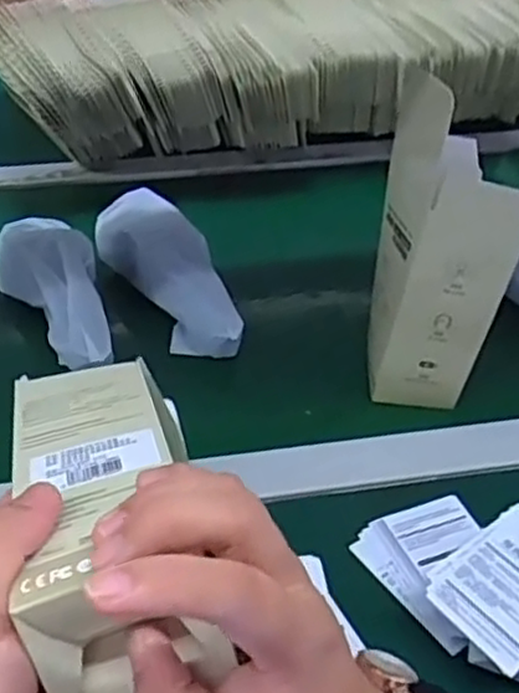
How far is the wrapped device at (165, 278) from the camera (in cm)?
67.6
